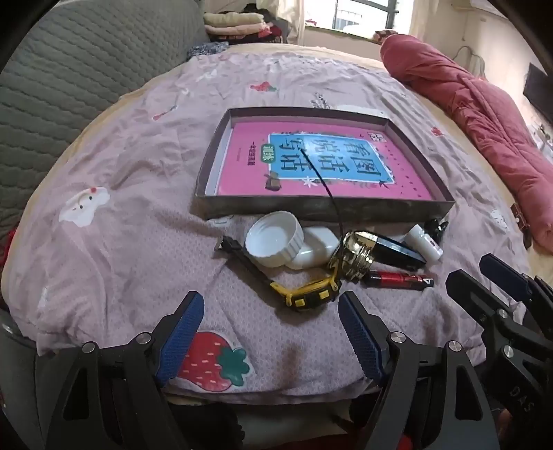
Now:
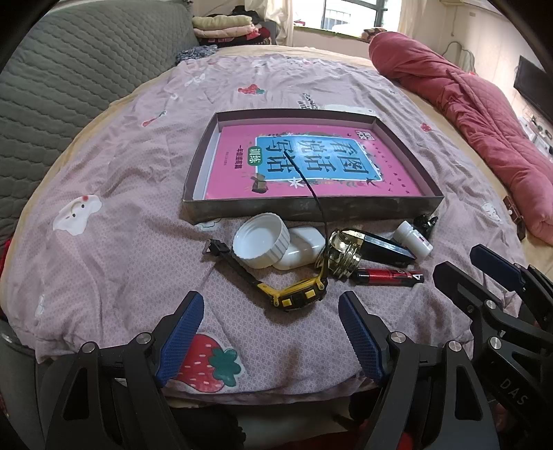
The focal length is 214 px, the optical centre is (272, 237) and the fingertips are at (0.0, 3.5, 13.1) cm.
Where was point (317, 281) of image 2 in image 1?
[331, 282]
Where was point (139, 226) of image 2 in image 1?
[148, 219]
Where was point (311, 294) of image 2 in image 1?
[325, 295]
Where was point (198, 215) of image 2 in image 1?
[210, 211]
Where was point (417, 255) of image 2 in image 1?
[428, 259]
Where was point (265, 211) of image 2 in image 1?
[279, 209]
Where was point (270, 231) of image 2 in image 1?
[284, 230]
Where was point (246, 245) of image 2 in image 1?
[258, 243]
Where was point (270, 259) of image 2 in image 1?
[283, 258]
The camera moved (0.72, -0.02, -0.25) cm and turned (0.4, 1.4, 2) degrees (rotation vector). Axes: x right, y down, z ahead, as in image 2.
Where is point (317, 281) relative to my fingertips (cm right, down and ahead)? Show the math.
Match in image 1: (331, 282)
Lens distortion: too large to triangulate
Estimated depth: about 15.5 cm
Right of the camera: about 3.4 cm
Down from the camera: about 3.3 cm
Offset = (right, down, depth) - fingertips = (3.4, 3.3, 15.5) - (0.0, 3.5, 13.1) = (3.4, -0.2, 2.4) cm
Between the fingers? no
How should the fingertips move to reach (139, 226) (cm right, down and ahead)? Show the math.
Match in image 1: (148, 219)
Lens distortion: too large to triangulate
Estimated depth: about 19.7 cm
Right of the camera: about -14.3 cm
Down from the camera: about -1.2 cm
Offset = (right, down, depth) - fingertips = (-14.3, -1.2, 19.7) - (0.0, 3.5, 13.1) = (-14.3, -4.7, 6.6) cm
Between the fingers? no
